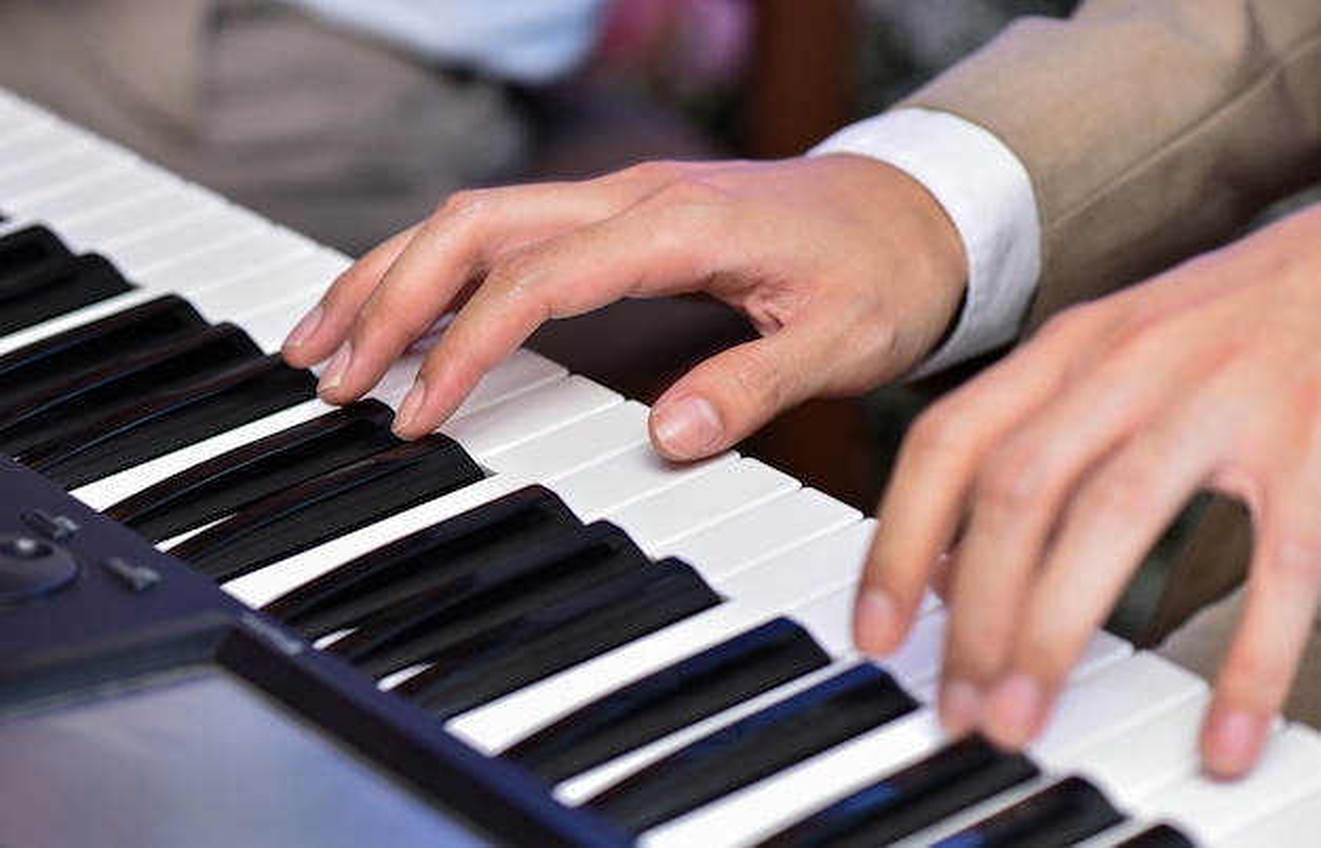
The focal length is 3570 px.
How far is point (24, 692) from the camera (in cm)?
77.0
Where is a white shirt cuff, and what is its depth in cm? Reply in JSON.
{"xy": [973, 214], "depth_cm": 100.5}
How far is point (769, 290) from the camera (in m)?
0.95
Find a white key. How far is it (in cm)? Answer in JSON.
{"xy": [674, 640], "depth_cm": 82.6}
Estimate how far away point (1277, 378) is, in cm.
78.5
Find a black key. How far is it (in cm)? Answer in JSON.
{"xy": [560, 636], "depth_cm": 82.6}
